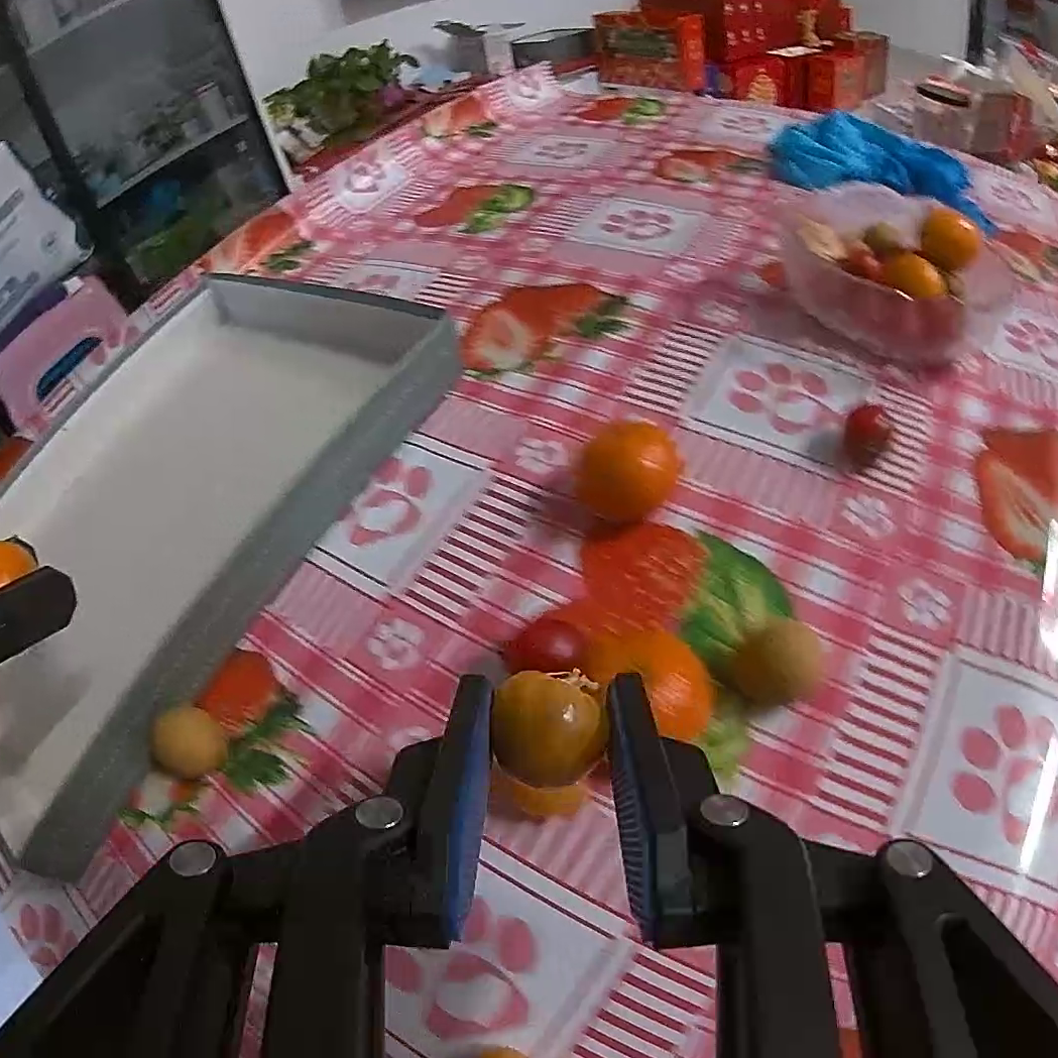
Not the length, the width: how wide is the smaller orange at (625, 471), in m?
Looks like 0.037 meters.
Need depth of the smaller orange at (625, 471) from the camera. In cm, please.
About 20.4 centimeters from the camera.
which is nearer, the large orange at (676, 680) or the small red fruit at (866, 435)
The closer one is the large orange.
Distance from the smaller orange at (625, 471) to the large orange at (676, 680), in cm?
approx 7.7 centimeters
